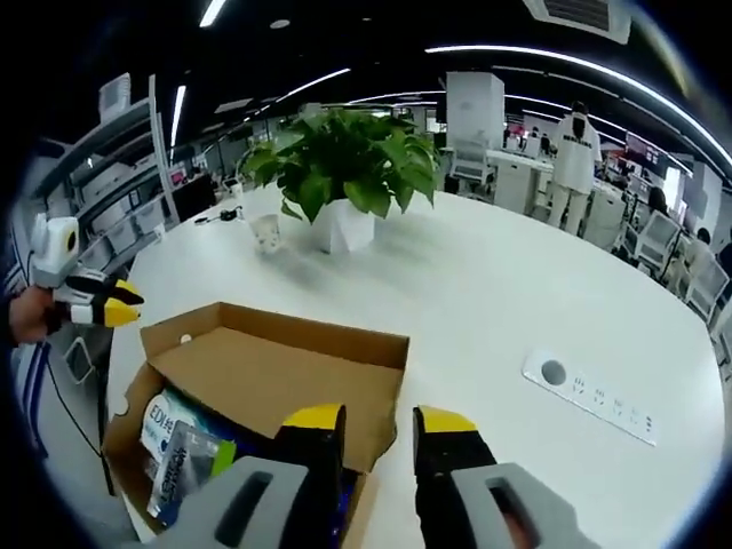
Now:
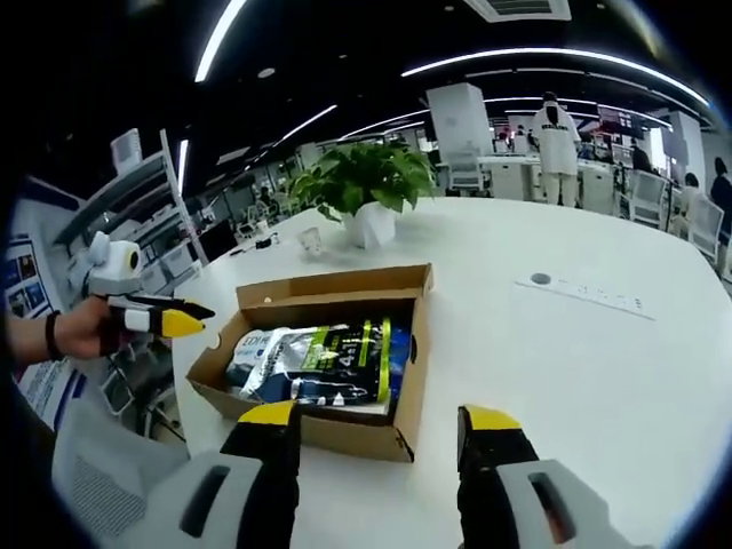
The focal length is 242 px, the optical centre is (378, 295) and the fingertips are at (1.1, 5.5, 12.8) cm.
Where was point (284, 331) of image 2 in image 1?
[189, 420]
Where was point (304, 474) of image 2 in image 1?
out of view
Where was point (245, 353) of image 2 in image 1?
[151, 434]
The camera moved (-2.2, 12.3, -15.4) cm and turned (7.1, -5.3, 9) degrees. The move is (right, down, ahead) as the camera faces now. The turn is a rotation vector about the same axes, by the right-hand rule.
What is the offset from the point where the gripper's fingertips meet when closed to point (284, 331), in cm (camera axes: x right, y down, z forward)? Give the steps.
In image 1: (189, 420)
Lens distortion: too large to triangulate
Depth ≈ 30.9 cm
Right of the camera ≈ -12.8 cm
Down from the camera ≈ 4.9 cm
From the fingertips = (right, down, depth) - fingertips = (-12.8, 4.9, 30.9) - (1.1, 5.5, 12.8) = (-13.9, -0.6, 18.1) cm
Would closing now pinch that exact spot? no
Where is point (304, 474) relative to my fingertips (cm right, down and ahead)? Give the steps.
In image 1: out of view, so can't triangulate
Depth ≈ 19.5 cm
Right of the camera ≈ -7.7 cm
Down from the camera ≈ 18.8 cm
From the fingertips = (right, down, depth) - fingertips = (-7.7, 18.8, 19.5) - (1.1, 5.5, 12.8) = (-8.8, 13.3, 6.7) cm
Would closing now pinch that exact spot? no
